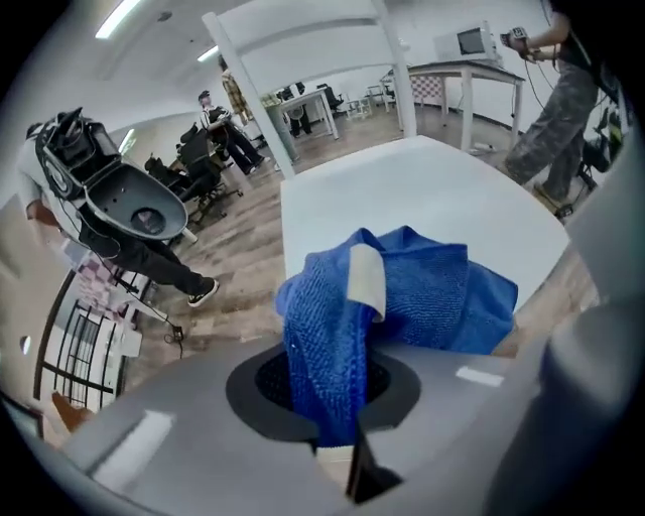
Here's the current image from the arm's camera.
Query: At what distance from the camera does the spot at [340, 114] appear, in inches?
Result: approximately 136.2 in
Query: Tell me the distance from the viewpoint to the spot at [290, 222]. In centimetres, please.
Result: approximately 22.3 cm
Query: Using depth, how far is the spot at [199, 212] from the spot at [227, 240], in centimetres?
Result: approximately 146.7 cm
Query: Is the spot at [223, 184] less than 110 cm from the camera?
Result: no
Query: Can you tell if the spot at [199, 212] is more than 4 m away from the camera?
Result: no
